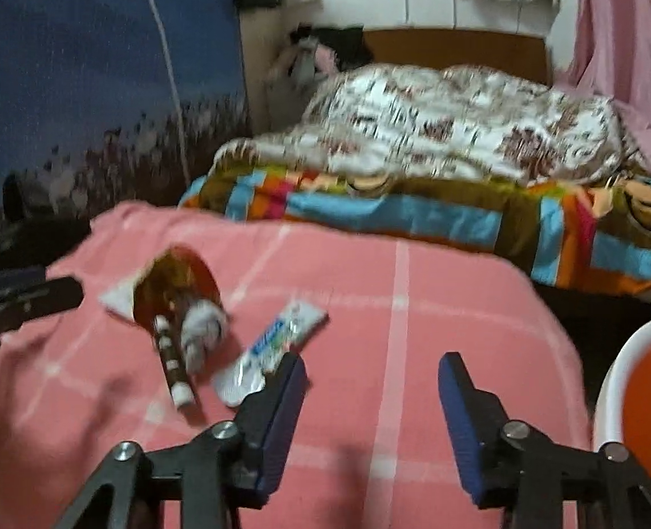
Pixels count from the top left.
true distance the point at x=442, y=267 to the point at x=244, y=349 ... 151mm
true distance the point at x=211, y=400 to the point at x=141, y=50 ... 1314mm
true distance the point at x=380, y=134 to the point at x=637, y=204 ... 680mm
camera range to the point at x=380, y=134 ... 925mm
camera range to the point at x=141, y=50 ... 959mm
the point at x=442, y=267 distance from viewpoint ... 247mm
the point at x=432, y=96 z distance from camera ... 1041mm
